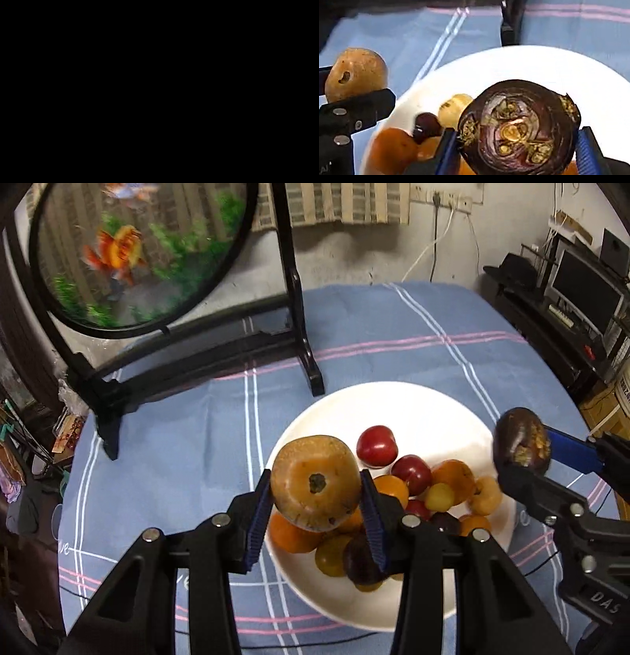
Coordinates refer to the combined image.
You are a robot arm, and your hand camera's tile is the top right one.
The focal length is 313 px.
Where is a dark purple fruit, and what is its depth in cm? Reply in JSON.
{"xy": [520, 144], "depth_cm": 10.5}
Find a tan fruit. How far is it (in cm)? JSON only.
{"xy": [356, 75], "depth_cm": 16.8}
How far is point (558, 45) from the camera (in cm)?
34.2
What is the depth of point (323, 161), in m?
0.094
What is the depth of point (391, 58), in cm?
38.6
